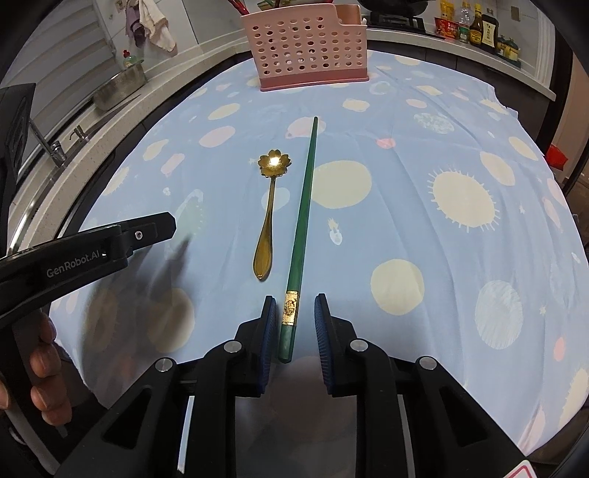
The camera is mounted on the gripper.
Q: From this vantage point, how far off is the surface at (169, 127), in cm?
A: 31.2 centimeters.
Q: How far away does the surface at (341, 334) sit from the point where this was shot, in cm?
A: 8.7 centimeters.
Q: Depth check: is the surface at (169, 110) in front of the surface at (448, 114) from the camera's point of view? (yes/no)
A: No.
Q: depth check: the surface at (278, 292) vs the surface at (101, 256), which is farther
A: The surface at (278, 292).
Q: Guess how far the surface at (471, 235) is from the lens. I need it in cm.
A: 12.9 centimeters.
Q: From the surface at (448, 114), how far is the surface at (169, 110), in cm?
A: 57.2 centimeters.
